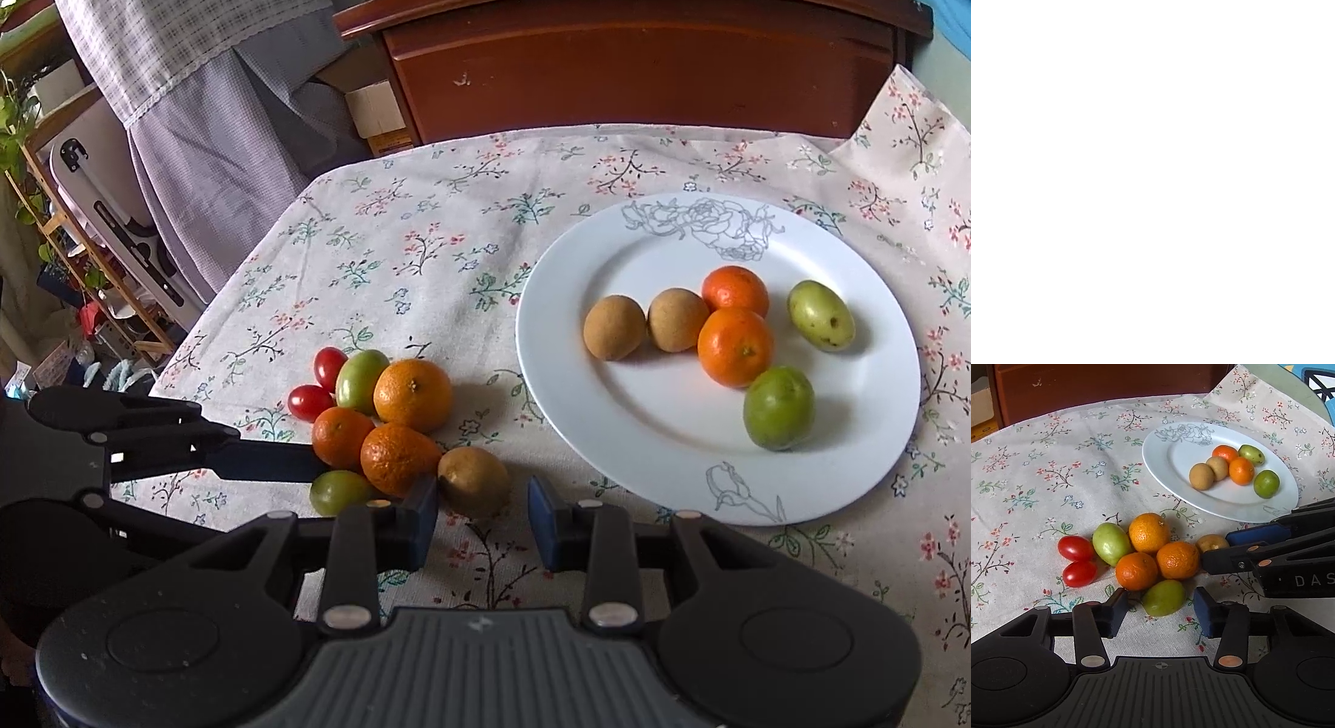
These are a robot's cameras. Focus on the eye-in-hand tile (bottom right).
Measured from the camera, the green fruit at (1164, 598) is 15 cm away.
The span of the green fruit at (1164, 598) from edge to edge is 3 cm.
